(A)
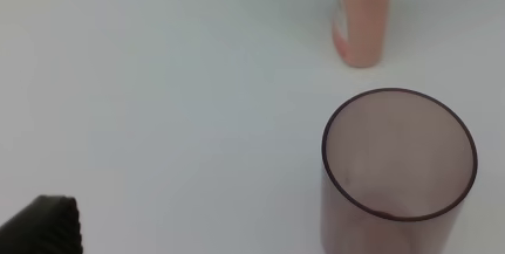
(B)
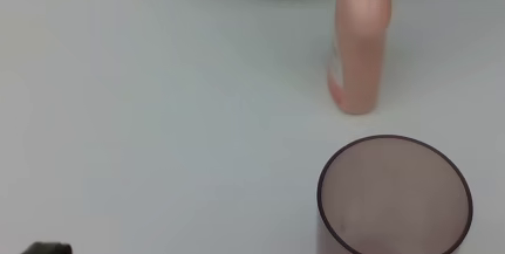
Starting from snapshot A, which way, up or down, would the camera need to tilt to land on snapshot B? Up.
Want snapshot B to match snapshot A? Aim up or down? Down.
